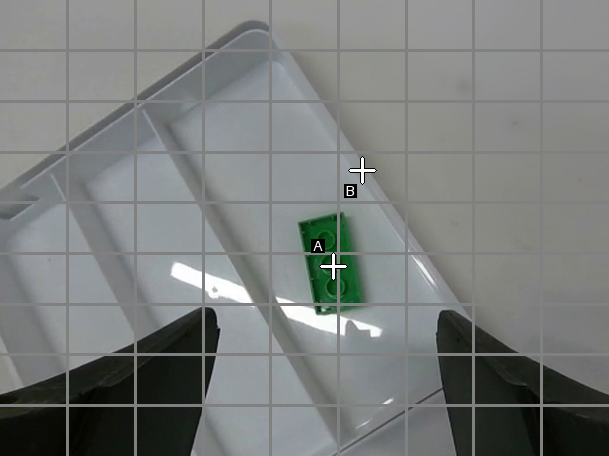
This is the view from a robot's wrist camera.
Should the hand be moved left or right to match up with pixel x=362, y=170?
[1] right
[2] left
[1]

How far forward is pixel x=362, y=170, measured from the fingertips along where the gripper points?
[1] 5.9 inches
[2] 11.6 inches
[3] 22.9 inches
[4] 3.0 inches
[1]

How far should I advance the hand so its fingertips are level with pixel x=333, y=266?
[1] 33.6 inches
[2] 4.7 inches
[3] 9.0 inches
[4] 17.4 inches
[2]

